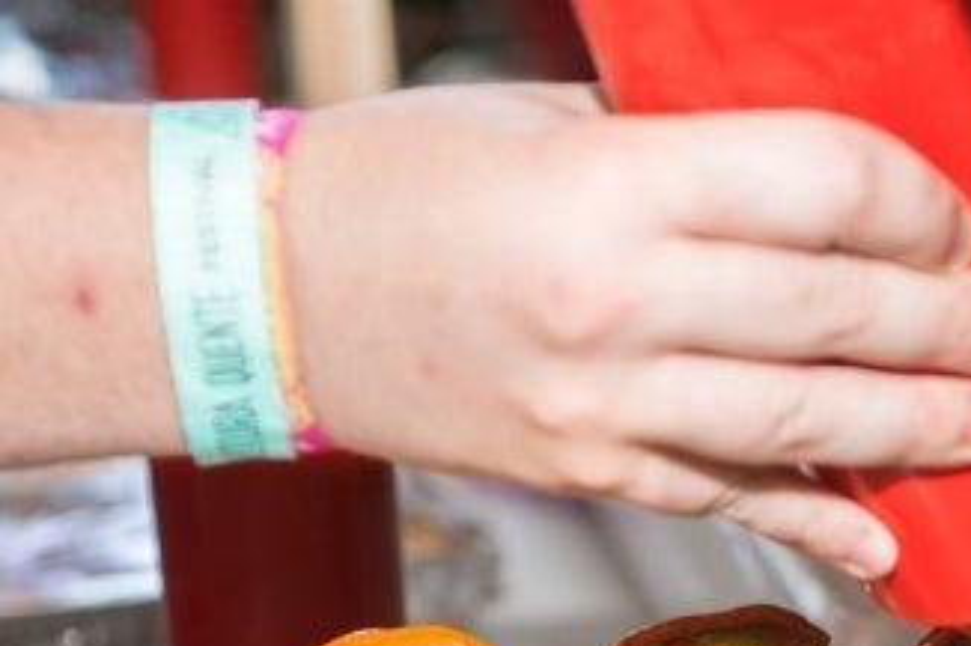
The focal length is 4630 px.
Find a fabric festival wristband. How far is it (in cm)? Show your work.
Pixel: (215, 281)
Endpoints: (195, 102), (236, 459)
Size in the image = sqrt((236 - 195)^2 + (459 - 102)^2) = 359 px
Actual size ≈ 6.1 cm
Distance = focal length * actual size / size in the image = 4630 * 6.1 / 359 = 78.7 cm
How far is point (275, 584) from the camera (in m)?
1.090
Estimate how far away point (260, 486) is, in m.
1.082
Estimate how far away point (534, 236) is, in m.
0.770
